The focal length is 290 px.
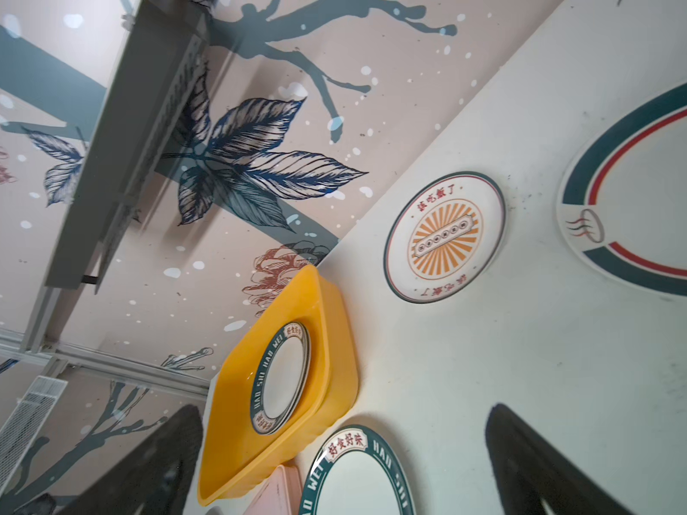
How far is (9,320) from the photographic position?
0.64 m

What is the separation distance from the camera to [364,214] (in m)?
0.59

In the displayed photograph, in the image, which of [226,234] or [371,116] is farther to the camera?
[226,234]

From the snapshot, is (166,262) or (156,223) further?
(166,262)

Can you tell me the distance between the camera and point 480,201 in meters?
0.36

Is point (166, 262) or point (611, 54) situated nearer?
point (611, 54)

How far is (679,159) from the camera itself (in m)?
0.23

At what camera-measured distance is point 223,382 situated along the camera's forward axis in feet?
2.00

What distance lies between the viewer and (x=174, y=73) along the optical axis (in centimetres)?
28.9

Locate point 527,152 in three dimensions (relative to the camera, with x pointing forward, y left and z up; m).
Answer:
(0.343, -0.220, 0.118)

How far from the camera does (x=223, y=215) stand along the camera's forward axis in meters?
0.57

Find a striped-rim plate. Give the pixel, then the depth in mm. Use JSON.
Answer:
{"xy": [669, 196], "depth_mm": 226}

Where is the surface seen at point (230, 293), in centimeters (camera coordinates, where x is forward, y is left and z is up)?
(69.1, 27.0, -8.0)

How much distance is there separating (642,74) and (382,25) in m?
0.31

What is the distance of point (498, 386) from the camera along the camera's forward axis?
26.4cm

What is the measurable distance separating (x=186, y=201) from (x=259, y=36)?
29.7 centimetres

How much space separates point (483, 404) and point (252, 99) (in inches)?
19.24
